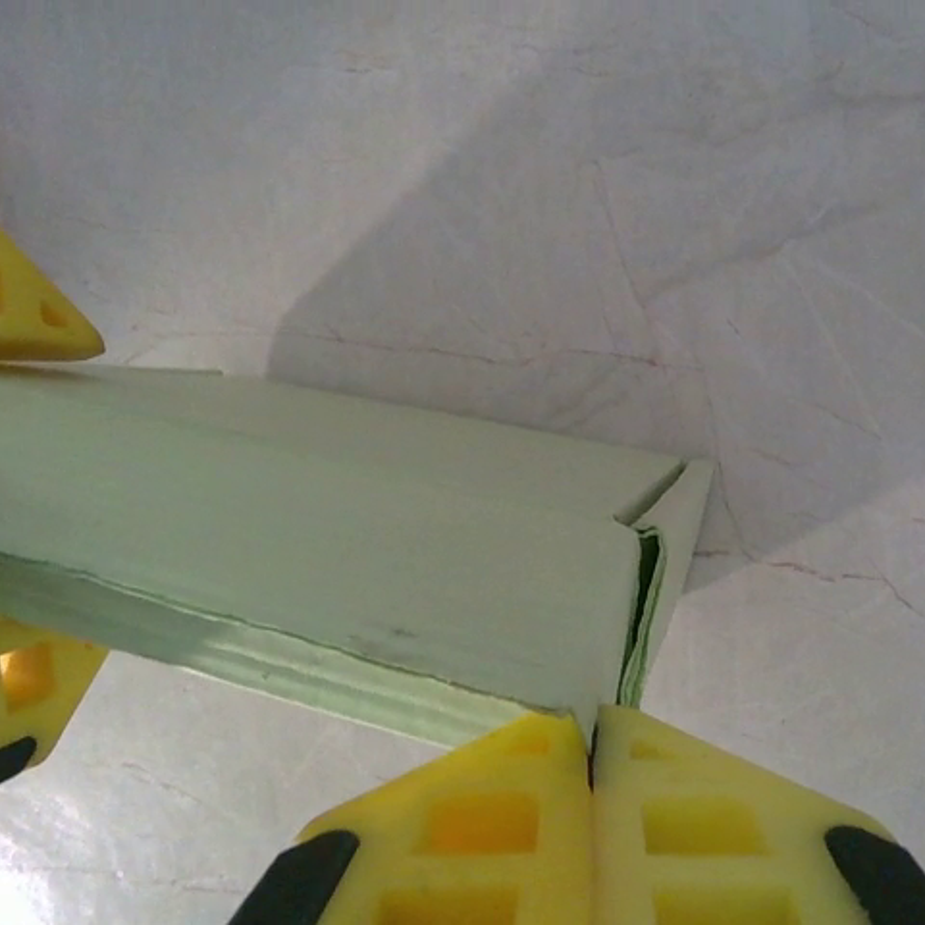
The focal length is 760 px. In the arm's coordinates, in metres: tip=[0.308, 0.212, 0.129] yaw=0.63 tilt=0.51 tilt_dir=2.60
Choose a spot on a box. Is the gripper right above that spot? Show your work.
Box: at (355, 542)
Going straight down, the gripper lands at: (679, 594)
Error right in the image ≈ -0.033 m
Error up in the image ≈ 0.025 m
Image right, in the arm's axes = (cos(yaw), sin(yaw)) = (cos(0.63), sin(0.63)) = (0.808, 0.589)
Image up, in the arm's axes = (-sin(yaw), cos(yaw)) = (-0.589, 0.808)
Move = error right * image right + error up * image up = -0.033 * (0.808, 0.589) + 0.025 * (-0.589, 0.808) = (-0.041, 0.001) m
Goal = tip + move = (0.308, 0.212) + (-0.041, 0.001) = (0.267, 0.213) m
Distance to move = sqrt((-0.041)^2 + 0.001^2) = 0.041 m
Lined up (within 0.02 m)? 0.041 >= 0.02, so no
